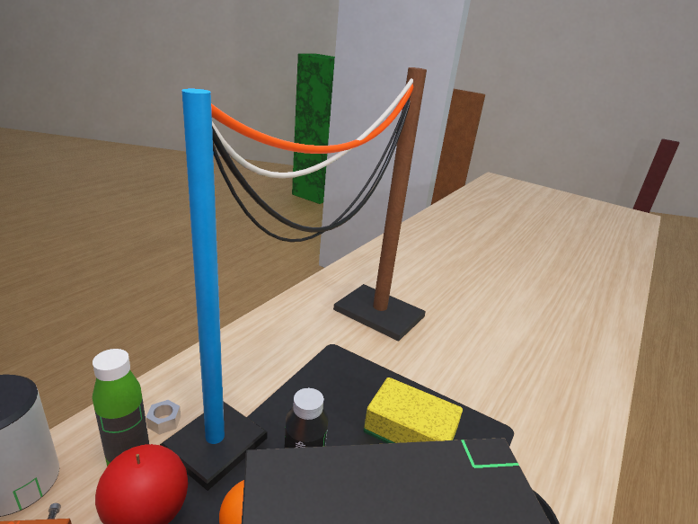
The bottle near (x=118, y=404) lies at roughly 428 mm from the camera.
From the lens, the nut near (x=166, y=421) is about 514 mm away.
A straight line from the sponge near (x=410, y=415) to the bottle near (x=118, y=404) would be 302 mm long.
